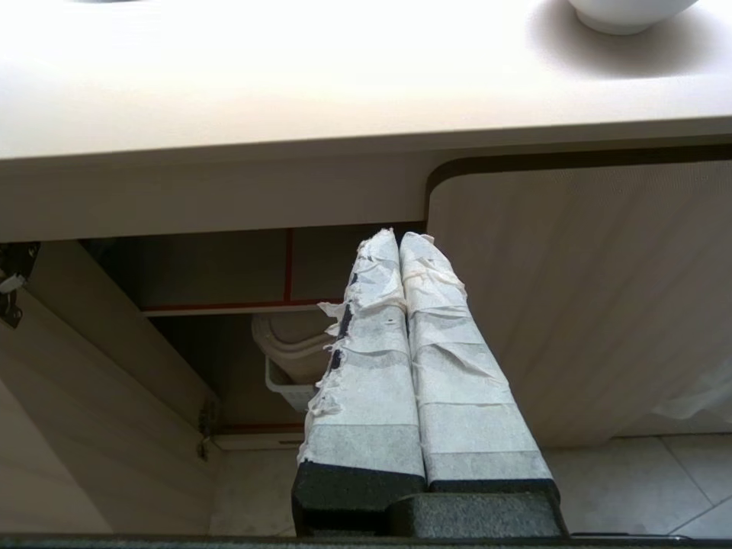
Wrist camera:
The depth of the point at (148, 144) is 0.317 m.
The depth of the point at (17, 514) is 0.473 m.
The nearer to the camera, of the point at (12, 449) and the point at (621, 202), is the point at (621, 202).
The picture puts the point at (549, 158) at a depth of 0.335 m.
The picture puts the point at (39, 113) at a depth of 0.337 m.
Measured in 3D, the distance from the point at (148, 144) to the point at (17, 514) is 0.407 m.
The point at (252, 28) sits 0.384 m from the camera.
